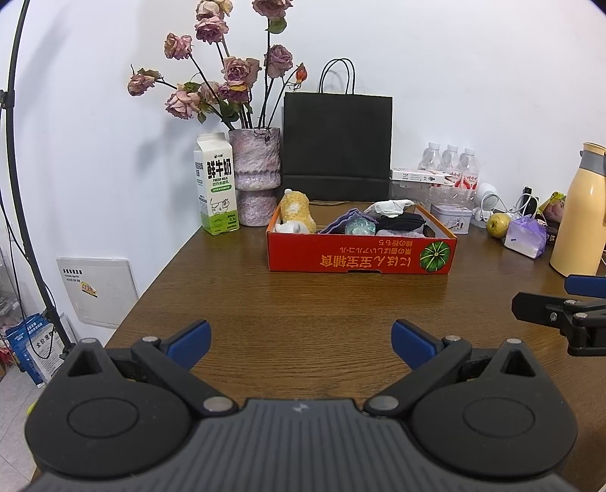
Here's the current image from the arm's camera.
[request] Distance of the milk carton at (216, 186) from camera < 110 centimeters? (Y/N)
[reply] Y
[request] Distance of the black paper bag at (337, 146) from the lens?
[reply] I'd estimate 61.4 centimeters.
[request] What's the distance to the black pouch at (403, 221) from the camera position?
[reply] 49.8 centimeters, roughly.
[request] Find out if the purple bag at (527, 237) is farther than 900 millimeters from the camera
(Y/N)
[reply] N
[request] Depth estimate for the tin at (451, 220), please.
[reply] I'd estimate 65.1 centimeters.
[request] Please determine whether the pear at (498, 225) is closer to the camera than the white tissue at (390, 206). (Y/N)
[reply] N
